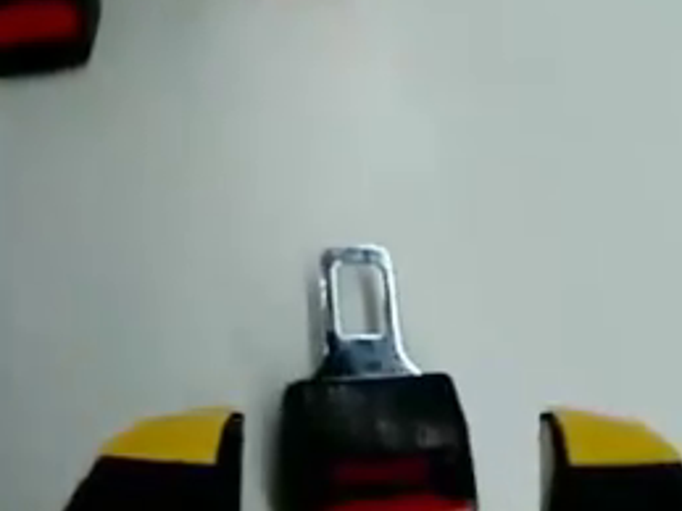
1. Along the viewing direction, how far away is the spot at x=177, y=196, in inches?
7.3 inches.
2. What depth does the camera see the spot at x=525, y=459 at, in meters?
0.163 meters.
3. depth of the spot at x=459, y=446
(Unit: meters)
0.138 meters.
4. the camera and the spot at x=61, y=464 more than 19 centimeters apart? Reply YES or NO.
NO.
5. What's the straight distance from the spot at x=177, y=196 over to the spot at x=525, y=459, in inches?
5.7 inches.
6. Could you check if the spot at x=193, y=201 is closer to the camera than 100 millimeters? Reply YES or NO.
NO.
